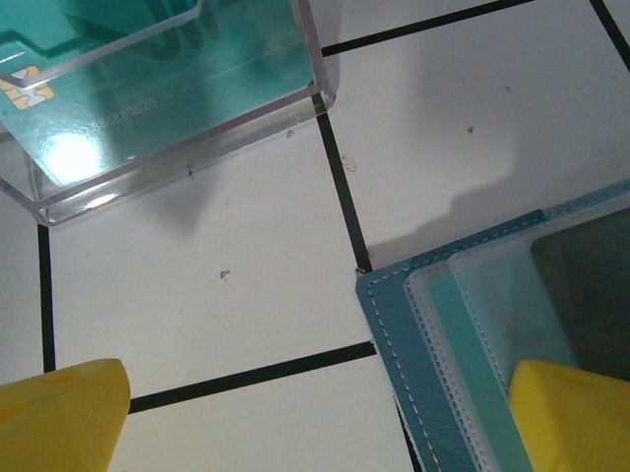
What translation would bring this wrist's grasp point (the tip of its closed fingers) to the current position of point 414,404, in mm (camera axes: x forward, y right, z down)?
(4, 24, 8)

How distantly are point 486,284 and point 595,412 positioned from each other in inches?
1.52

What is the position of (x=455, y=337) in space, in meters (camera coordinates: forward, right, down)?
(0.099, 0.036, 0.025)

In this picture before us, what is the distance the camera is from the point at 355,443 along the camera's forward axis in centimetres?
10.3

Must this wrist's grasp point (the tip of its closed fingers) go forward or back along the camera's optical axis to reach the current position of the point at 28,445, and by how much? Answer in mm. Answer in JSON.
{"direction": "back", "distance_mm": 30}

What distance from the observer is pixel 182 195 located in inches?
5.00

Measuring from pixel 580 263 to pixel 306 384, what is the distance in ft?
0.262

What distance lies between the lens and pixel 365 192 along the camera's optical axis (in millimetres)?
121

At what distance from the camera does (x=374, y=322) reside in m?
0.104

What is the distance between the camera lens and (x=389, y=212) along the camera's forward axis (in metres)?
0.119

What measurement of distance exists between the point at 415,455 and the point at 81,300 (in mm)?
108

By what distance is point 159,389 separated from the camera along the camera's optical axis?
0.112m

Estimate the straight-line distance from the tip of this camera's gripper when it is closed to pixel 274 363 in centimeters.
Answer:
2.1

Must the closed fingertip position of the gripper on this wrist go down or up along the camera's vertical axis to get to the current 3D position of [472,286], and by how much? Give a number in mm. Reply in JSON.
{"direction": "up", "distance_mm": 21}

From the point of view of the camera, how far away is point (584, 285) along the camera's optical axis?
0.099 meters

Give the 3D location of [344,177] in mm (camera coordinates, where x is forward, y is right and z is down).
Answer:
(123, 10, -19)

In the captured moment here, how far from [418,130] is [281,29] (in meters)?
0.052

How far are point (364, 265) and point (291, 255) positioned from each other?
0.022m

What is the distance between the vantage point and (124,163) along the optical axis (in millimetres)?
122

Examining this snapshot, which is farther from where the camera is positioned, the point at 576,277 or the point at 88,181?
the point at 88,181

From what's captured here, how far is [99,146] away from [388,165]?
88 mm

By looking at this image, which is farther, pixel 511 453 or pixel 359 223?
pixel 359 223

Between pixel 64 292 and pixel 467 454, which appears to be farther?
pixel 64 292

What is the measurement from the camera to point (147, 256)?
0.123 m

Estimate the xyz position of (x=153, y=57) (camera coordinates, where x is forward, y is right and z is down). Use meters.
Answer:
(0.105, -0.044, -0.049)
